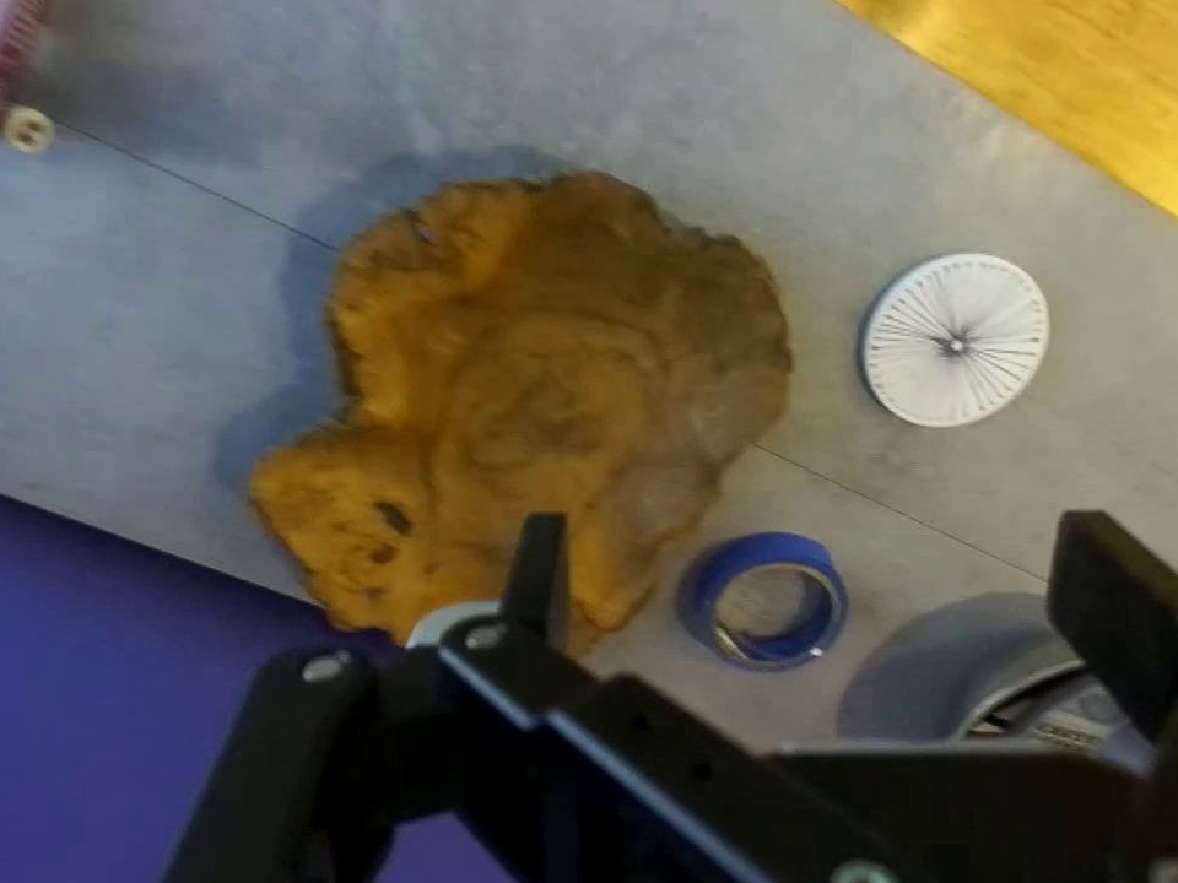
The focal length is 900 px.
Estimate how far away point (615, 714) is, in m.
0.092
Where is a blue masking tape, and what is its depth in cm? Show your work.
Position in the image: (752, 553)
Opposite edges: (680, 600), (847, 600)
Size in pixels = 847 - 680 = 167 px
True size ≈ 10.7 cm
Distance from the camera = focal length * true size / size in pixels = 900 * 10.7 / 167 = 57.7 cm
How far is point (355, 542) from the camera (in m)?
0.509
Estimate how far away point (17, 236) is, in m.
0.458
